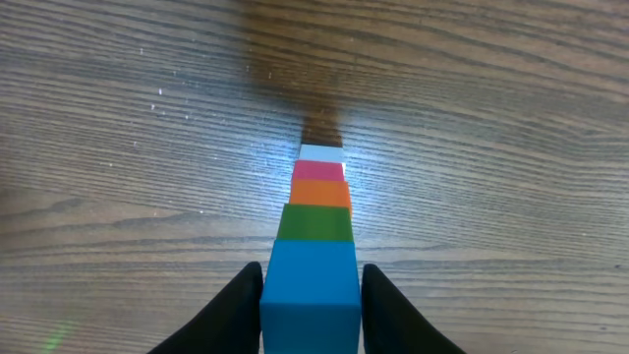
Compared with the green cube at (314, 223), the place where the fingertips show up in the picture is lower.
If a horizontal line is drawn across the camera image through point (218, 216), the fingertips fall below it.
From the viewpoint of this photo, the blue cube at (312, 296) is 0.077 m away.
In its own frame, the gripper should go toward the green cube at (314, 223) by 0.000 m right and 0.012 m up.
